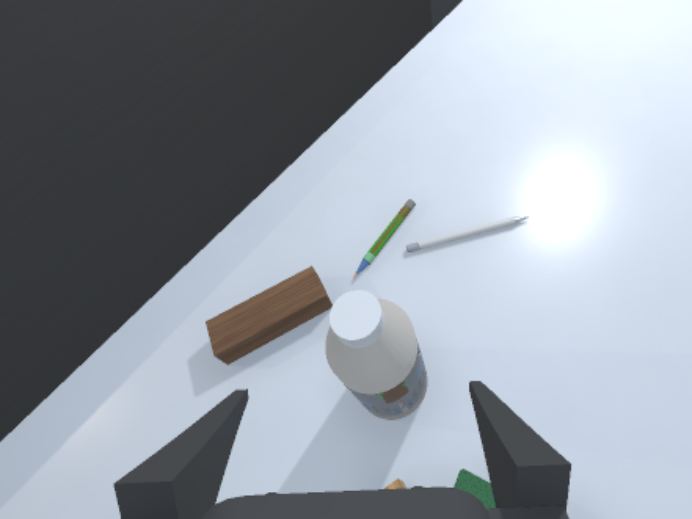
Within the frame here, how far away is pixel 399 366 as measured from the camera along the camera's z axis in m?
0.259

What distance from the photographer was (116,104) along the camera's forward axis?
0.585 m

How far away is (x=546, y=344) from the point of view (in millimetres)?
338

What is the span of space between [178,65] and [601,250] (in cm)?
61.0

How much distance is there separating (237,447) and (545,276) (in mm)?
300

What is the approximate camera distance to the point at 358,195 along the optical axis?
0.471m

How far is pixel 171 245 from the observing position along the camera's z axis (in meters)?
0.767

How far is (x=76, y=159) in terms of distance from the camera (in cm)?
58.6

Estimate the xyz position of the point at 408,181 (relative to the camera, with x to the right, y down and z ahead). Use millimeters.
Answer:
(75, -91, 463)

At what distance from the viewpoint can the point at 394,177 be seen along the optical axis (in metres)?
0.471

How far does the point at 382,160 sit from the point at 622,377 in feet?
1.068

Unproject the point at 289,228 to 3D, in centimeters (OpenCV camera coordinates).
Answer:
(-5.9, -3.7, 47.0)

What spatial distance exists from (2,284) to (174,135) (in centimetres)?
29.1

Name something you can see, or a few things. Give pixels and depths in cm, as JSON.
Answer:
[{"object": "bottle", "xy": [375, 355], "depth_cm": 25.1}, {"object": "pen", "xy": [385, 235], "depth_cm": 42.2}, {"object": "block", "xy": [267, 315], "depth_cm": 39.0}]

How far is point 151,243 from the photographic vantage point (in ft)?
2.414
